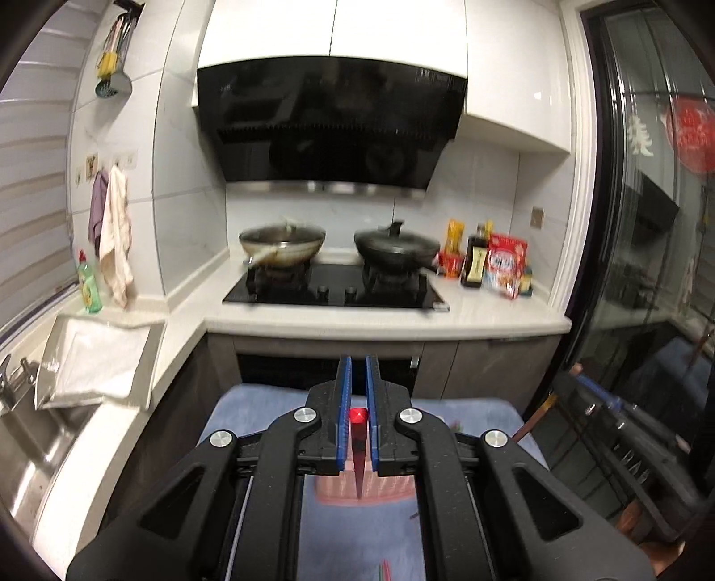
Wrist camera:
Input: Estimate the extra distance from the camera to the point at [500, 271] compared with the point at [173, 264]. Report lengths in m. Format: JSON
Output: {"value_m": 0.309}
Input: Work out how far the point at [587, 335] is from the camera's viewpoint. Report lengths in m. Format: JSON
Output: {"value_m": 0.815}
Input: The point at [182, 301]: more than 0.5m from the lens or not? Format: JSON
Output: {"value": true}
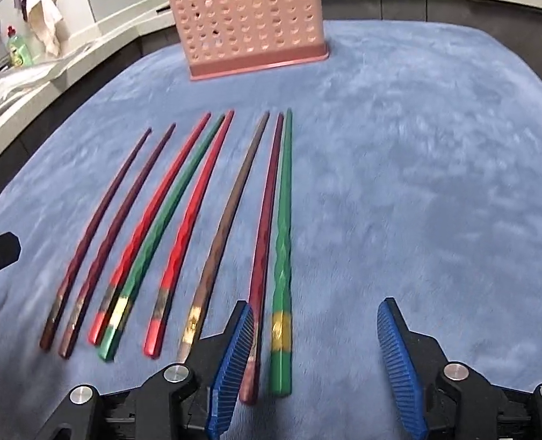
Input: Estimate the extra distance from the camera to the point at [161, 61] compared with the point at [89, 202]. Report lengths in m. Format: JSON
Output: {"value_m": 0.273}
Input: Work out how far the point at [58, 142] is from the camera's viewpoint. Report lengths in m. Format: JSON
Output: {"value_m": 0.403}
Input: The point at [360, 86]: more than 0.6m from the lens or not? Format: JSON
Output: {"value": false}
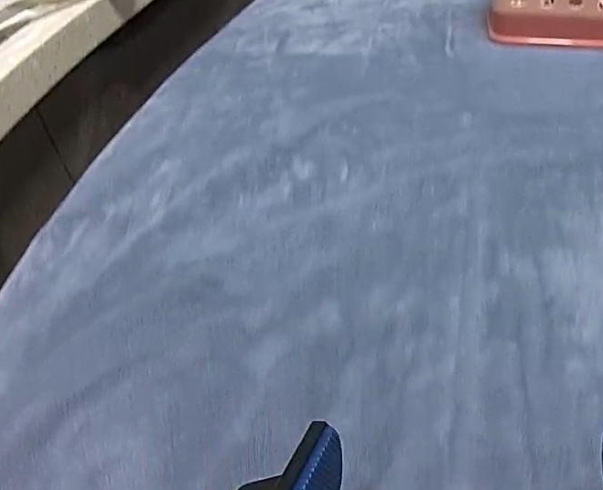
Input: Work out how far the point at [579, 431] is from the camera's viewpoint. Report lengths in m. Format: JSON
Output: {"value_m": 0.151}
Input: The point at [155, 321]: more than 0.1m from the lens or not? Format: JSON
Output: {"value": true}
